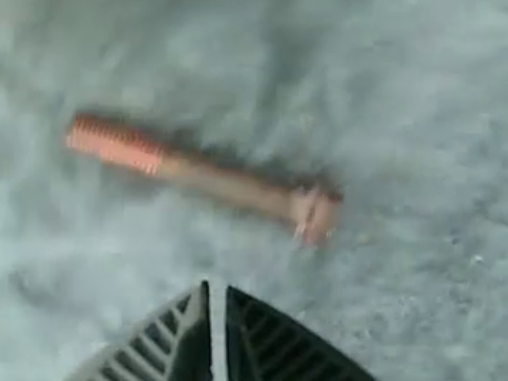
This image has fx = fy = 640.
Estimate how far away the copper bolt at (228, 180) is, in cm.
16.5
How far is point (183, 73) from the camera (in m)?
0.16
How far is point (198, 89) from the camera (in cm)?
16.1
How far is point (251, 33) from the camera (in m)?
0.16
